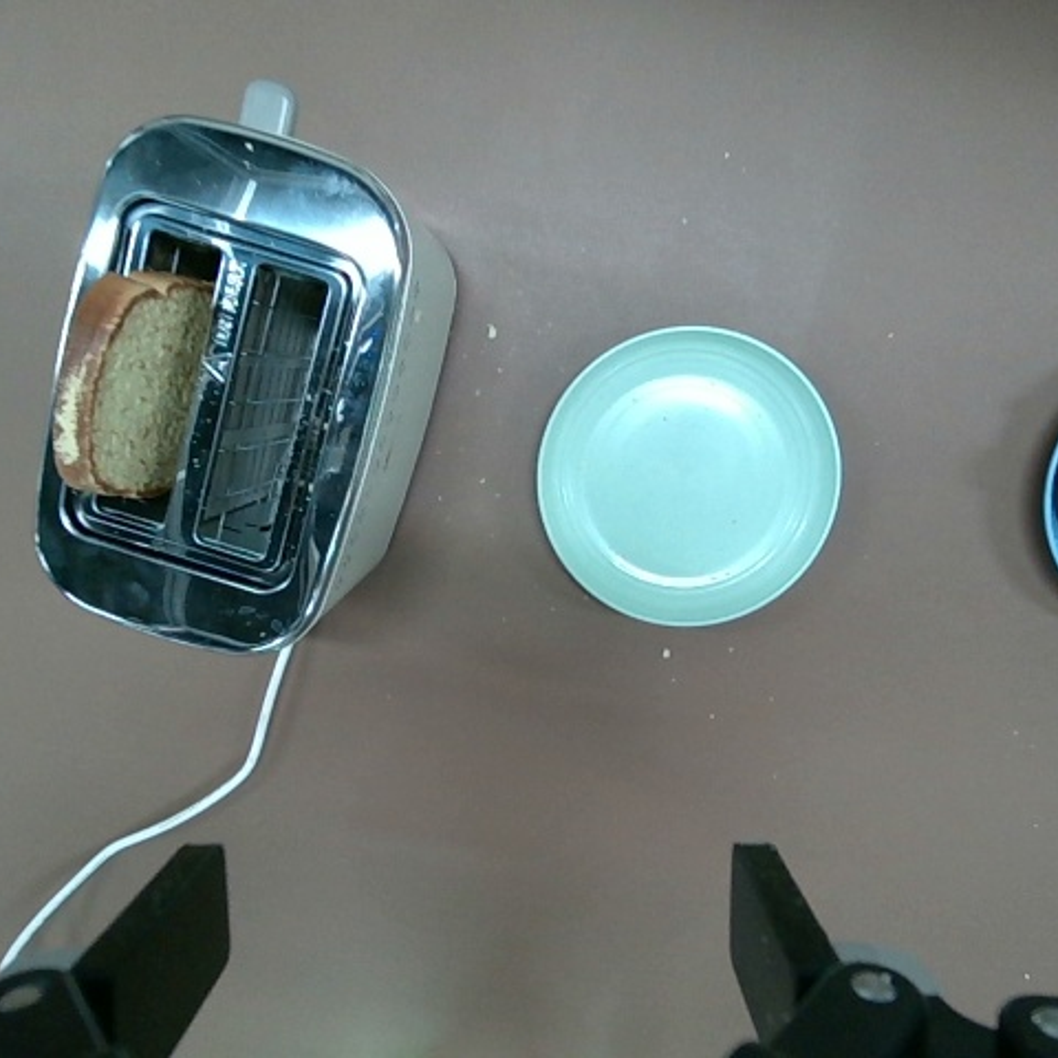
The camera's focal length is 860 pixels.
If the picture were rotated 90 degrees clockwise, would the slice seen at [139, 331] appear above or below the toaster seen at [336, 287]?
above
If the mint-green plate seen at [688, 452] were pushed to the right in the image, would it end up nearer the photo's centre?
no
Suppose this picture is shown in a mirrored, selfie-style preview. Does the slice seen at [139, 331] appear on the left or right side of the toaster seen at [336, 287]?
right
